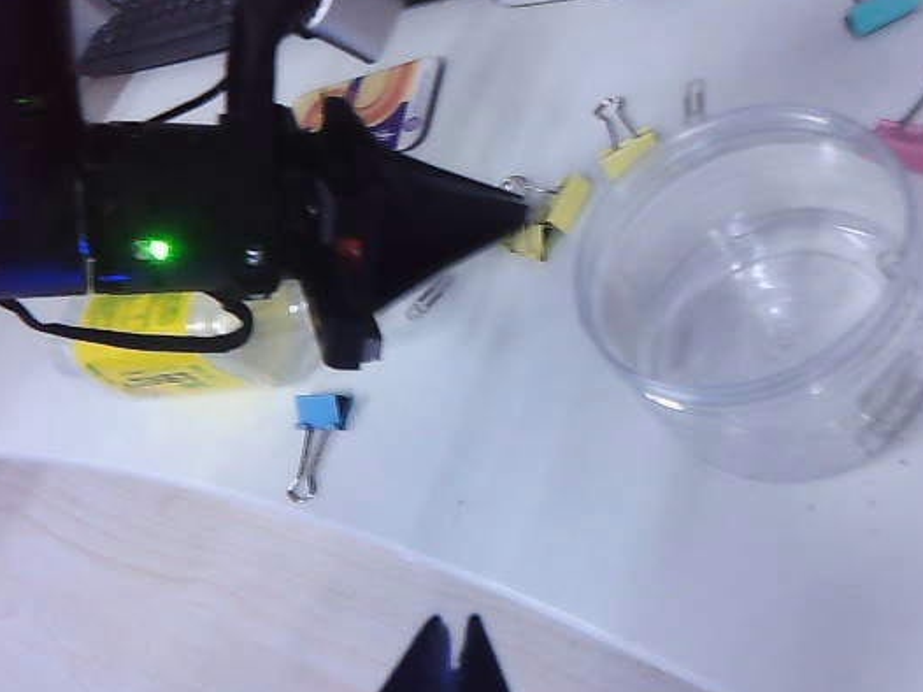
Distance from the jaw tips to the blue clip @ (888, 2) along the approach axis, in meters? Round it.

0.27

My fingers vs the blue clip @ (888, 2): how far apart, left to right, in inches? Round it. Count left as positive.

-6

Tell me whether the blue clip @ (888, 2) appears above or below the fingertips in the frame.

above

